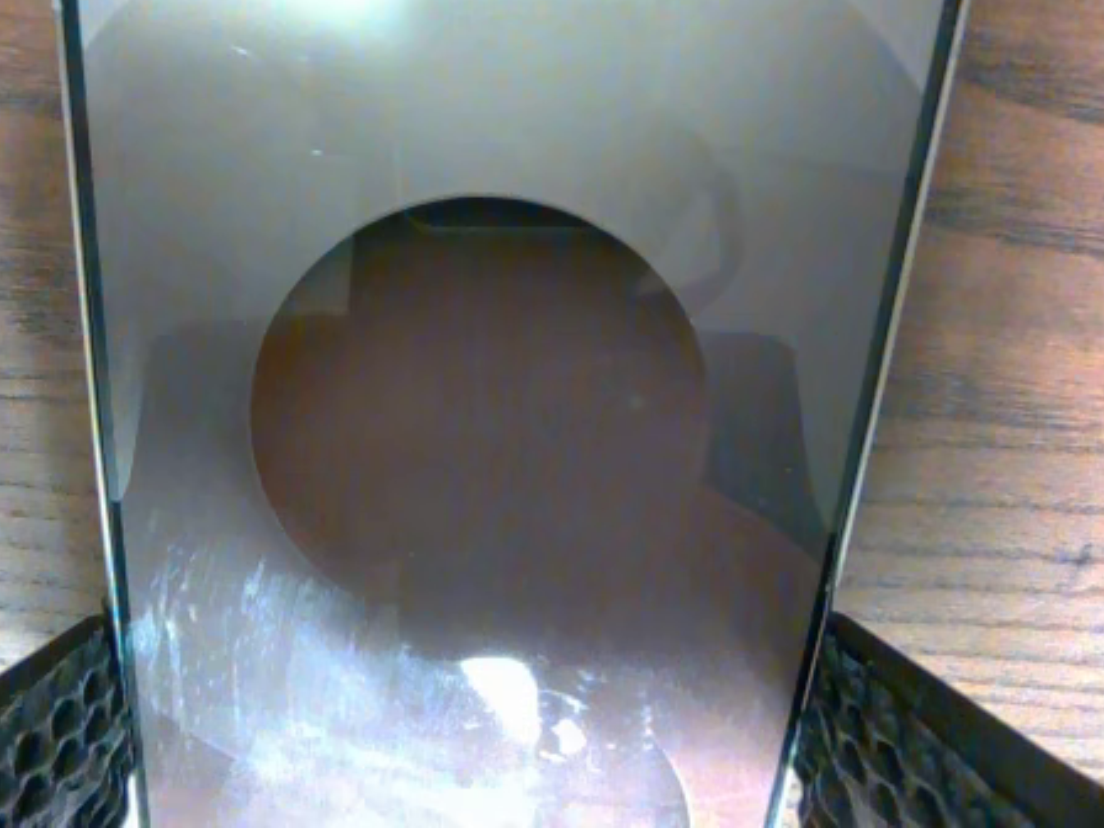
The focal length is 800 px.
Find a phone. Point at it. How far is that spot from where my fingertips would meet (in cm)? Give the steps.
Where the fingertips would meet: at (441, 669), depth ~ 9.5 cm
Phone: at (501, 178), depth ~ 7.1 cm
Forward = object depth - fingertip depth = 7.1 - 9.5 = -2.4 cm
Right of the fingertips ~ 0.6 cm
Down from the fingertips ~ -5.2 cm
Distance = sqrt(forward**2 + right**2 + down**2) = sqrt((-2.4)**2 + 0.6**2 + (-5.2)**2) = 5.8 cm
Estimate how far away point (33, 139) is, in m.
0.077
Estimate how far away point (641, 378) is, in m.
0.077
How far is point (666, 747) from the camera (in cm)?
9.0
